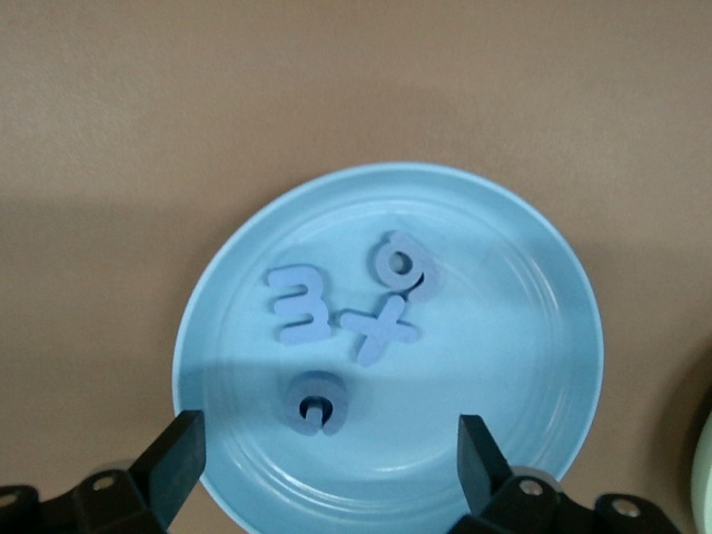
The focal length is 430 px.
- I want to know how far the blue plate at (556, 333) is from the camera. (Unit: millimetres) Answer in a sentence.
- The depth is 210 millimeters.
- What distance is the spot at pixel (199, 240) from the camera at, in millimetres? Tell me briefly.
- 199 millimeters from the camera.
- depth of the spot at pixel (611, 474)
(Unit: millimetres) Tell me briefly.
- 248 millimeters or so.
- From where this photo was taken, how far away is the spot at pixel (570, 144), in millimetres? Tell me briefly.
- 208 millimeters, roughly.
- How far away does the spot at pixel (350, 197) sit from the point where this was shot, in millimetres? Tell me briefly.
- Looks like 189 millimeters.
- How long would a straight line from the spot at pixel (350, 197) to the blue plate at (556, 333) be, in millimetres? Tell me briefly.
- ~120 millimeters
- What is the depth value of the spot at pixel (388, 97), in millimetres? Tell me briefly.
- Approximately 196 millimeters.
